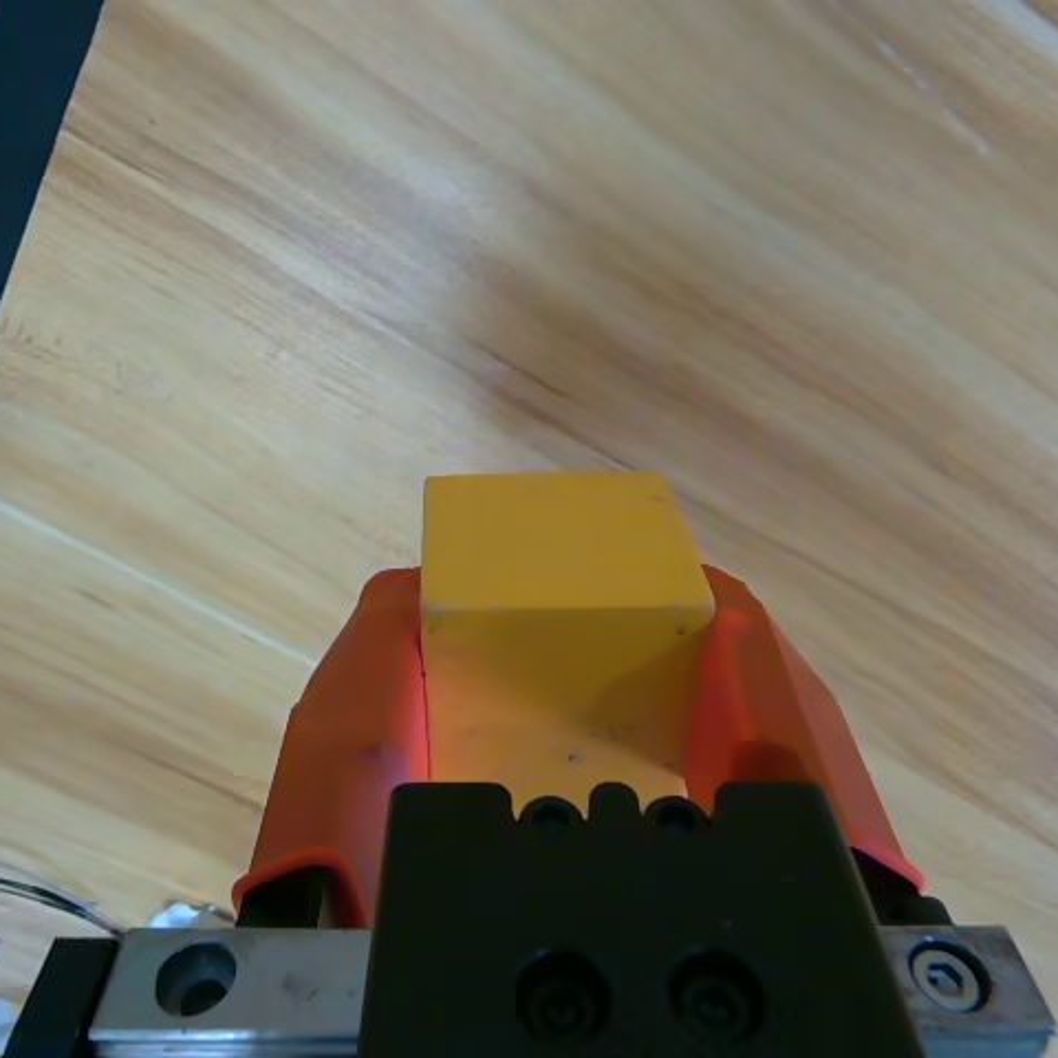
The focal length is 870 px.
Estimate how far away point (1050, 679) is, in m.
0.242
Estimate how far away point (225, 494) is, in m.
0.221
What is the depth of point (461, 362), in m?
0.203
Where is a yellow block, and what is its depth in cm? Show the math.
Pixel: (567, 596)
Edge pixels: (425, 643), (700, 638)
Span in pixels = √((700 − 425)² + (643 − 638)²) = 275 px
Actual span ≈ 3.8 cm
Depth = focal length × actual span / span in pixels = 870 × 3.8 / 275 = 12.0 cm
